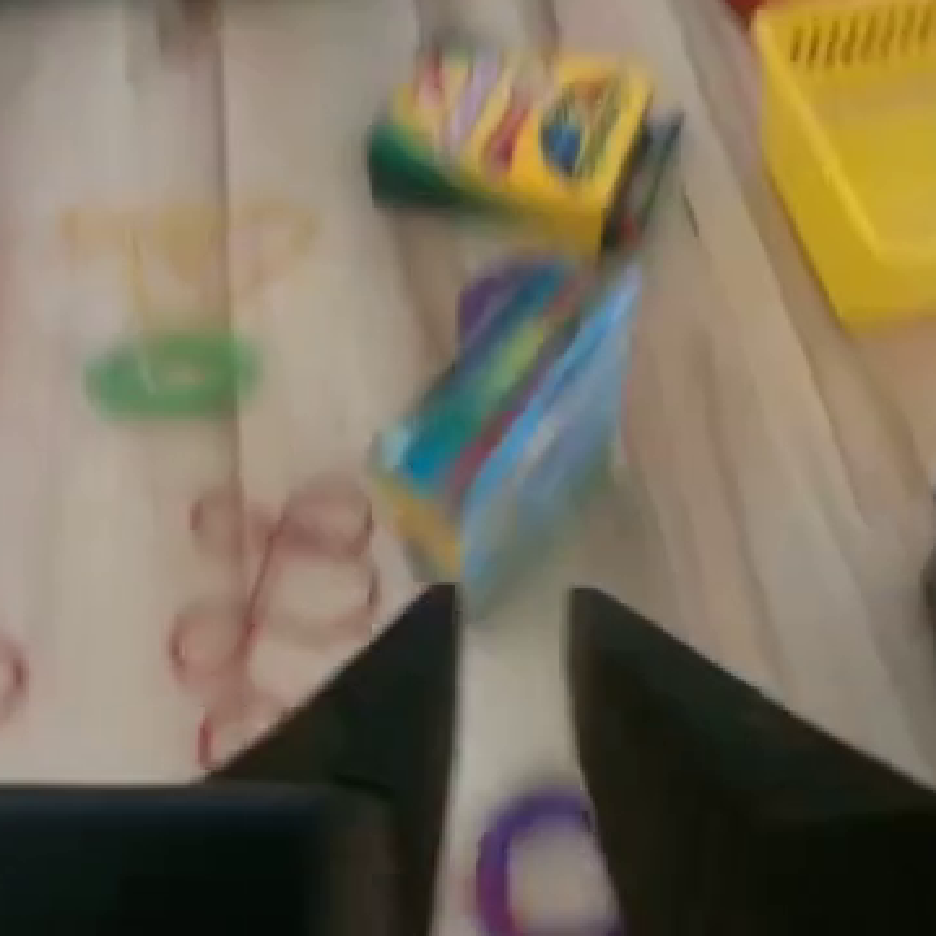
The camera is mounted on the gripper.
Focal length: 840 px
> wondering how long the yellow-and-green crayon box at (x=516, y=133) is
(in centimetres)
10.9
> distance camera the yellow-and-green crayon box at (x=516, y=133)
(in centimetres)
31.9
